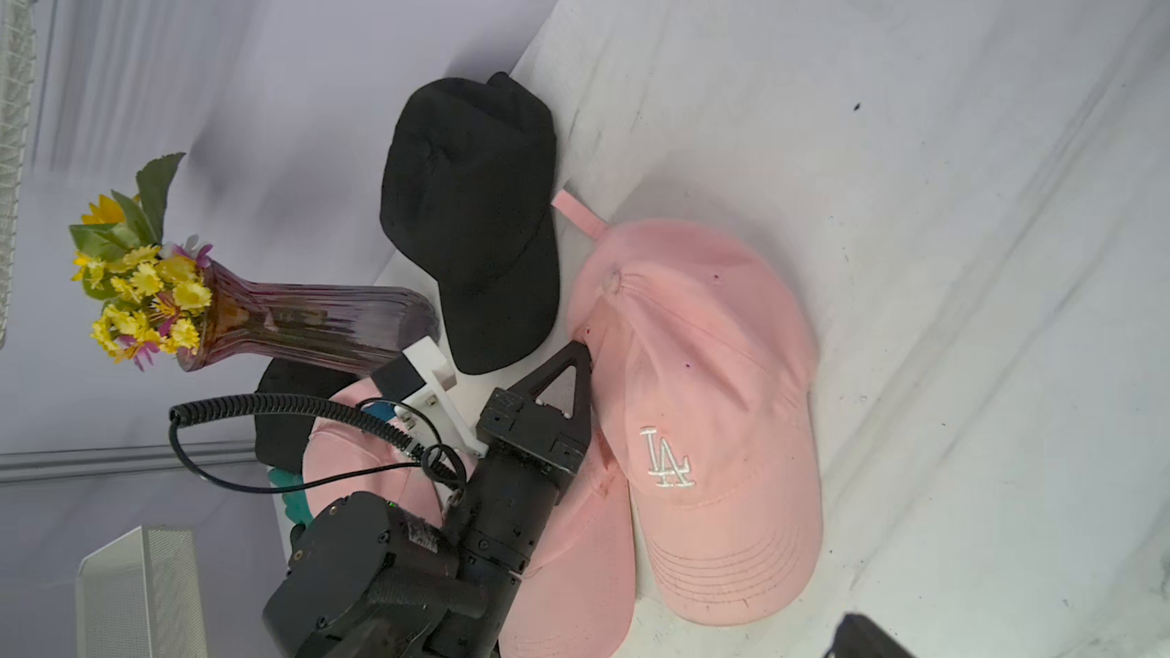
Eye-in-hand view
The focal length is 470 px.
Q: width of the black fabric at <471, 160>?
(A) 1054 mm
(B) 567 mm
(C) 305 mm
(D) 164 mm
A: D
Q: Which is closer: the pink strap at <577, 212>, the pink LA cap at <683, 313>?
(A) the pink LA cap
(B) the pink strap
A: A
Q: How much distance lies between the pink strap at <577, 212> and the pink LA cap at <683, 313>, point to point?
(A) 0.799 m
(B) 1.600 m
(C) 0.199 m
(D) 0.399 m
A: C
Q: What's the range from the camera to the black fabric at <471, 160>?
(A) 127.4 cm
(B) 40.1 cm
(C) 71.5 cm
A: B
